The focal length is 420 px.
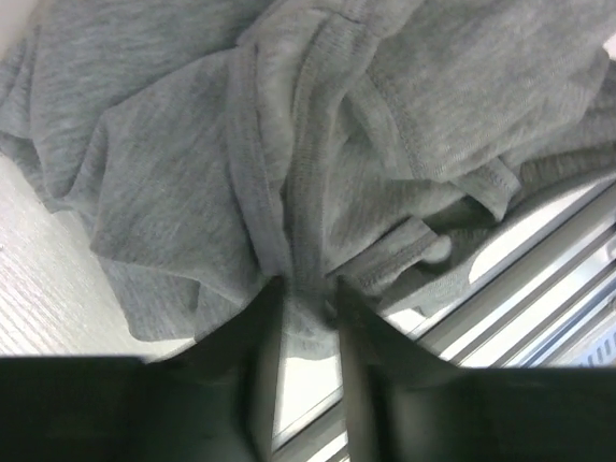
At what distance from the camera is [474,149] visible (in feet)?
0.455

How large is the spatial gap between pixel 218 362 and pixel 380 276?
0.310ft

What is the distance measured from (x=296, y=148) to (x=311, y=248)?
0.032 meters

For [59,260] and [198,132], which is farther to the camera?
[59,260]

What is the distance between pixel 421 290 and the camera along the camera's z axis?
17.3cm

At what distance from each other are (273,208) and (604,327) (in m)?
0.341

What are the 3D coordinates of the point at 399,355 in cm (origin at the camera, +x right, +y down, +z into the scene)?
(1.7, 2.3, 7.9)

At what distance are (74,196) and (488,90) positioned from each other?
13.2cm

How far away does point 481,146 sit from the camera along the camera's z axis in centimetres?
14.0

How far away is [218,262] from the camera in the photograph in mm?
132

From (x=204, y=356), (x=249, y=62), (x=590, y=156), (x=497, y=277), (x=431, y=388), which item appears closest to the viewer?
(x=431, y=388)

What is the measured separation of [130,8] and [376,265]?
0.115 meters

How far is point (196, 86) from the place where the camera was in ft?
0.389

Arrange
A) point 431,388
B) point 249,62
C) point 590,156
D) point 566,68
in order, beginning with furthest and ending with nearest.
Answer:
1. point 590,156
2. point 566,68
3. point 249,62
4. point 431,388

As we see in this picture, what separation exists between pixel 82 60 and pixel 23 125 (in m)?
0.034

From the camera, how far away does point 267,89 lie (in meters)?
0.109

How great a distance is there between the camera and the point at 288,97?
11.2cm

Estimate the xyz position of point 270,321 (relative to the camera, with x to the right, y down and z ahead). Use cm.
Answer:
(-1.0, 2.3, 10.6)

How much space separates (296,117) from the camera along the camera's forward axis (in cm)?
11.6

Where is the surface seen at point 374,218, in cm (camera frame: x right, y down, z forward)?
(2.4, -0.5, 15.4)

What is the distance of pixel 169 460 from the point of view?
4.5cm

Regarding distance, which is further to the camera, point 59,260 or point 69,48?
point 59,260

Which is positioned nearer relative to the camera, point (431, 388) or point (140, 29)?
point (431, 388)
